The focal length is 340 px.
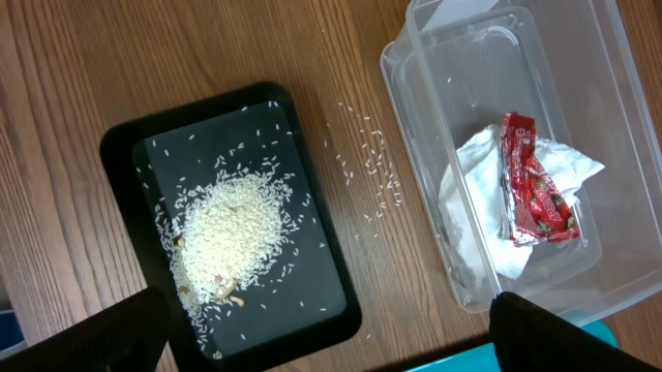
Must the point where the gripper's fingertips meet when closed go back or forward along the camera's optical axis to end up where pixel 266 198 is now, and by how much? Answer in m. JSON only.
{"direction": "forward", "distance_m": 0.266}

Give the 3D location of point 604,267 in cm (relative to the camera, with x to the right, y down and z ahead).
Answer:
(32.8, 9.6, 40.1)

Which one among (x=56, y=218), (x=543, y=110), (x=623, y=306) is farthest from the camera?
(x=543, y=110)

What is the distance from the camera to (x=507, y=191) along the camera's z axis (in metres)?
0.335

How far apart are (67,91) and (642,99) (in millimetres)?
554

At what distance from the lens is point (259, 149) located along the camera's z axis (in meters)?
0.360

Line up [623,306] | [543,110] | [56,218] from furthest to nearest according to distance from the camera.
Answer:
[543,110] → [56,218] → [623,306]

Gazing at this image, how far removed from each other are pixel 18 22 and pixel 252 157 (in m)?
0.268

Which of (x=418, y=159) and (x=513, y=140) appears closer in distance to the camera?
(x=513, y=140)

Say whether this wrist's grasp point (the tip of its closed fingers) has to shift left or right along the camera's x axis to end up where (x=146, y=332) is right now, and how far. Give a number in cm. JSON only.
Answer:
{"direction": "left", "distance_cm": 4.6}

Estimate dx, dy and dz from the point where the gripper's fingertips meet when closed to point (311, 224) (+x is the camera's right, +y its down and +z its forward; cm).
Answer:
(-2.2, 0.7, 27.3)

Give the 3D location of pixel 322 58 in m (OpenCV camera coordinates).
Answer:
(-0.011, -0.142, 0.368)

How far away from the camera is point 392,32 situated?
376 mm

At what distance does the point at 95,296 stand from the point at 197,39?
0.290 metres

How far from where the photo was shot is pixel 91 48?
0.343 metres

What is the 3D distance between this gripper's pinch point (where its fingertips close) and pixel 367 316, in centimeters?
31.0

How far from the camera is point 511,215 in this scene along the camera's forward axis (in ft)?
1.102

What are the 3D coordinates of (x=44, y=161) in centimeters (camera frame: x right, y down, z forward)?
(-29.4, -2.7, 34.0)

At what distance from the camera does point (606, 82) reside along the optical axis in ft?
1.048

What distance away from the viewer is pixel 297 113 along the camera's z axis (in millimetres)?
365

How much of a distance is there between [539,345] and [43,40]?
0.468 m

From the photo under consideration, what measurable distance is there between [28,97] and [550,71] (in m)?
0.564

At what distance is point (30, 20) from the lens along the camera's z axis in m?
0.337

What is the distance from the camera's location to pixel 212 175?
355mm

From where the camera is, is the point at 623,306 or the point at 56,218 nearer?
the point at 623,306

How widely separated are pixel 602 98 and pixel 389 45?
220 mm

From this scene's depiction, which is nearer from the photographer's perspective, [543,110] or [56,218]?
[56,218]
